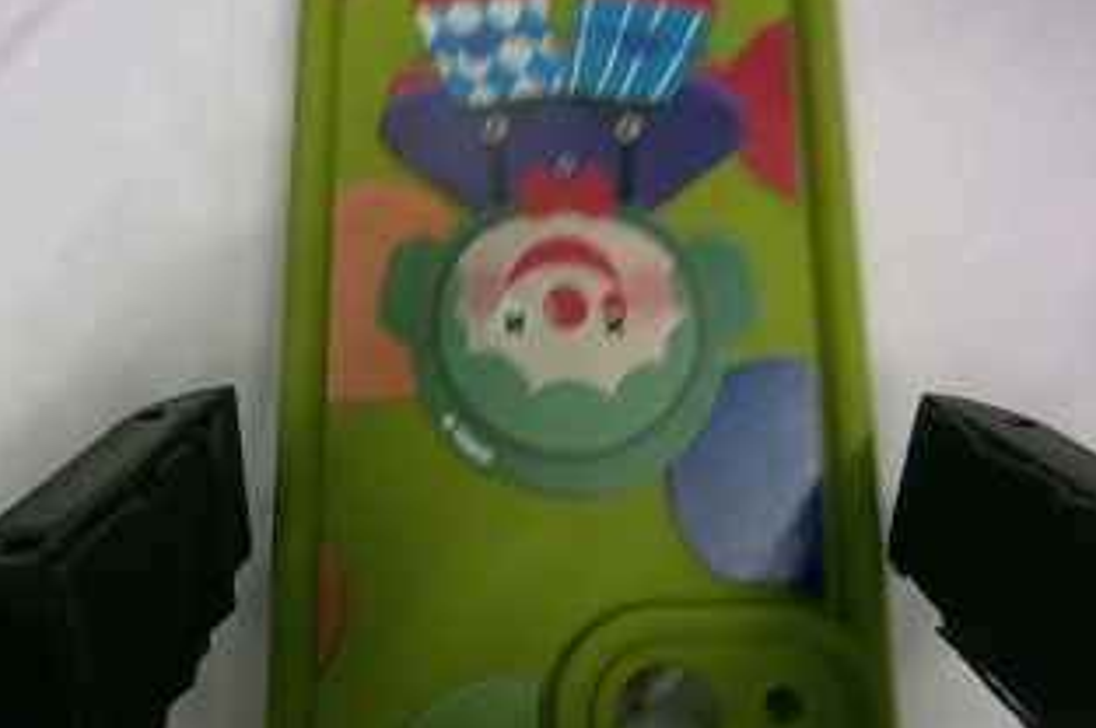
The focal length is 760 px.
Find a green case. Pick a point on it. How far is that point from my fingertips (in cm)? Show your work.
Where the fingertips would meet: at (565, 453), depth ≈ 11.4 cm
Green case: at (579, 638), depth ≈ 9.3 cm
Ahead = object depth − fingertip depth = 9.3 − 11.4 = -2.1 cm
Right of the fingertips ≈ 0.0 cm
Down from the fingertips ≈ 2.1 cm
Total distance = √(ahead² + right² + down²) = √((-2.1)² + 0.0² + 2.1²) = 3.0 cm
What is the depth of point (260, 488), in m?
0.10
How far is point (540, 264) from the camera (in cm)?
10.1
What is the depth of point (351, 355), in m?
0.10
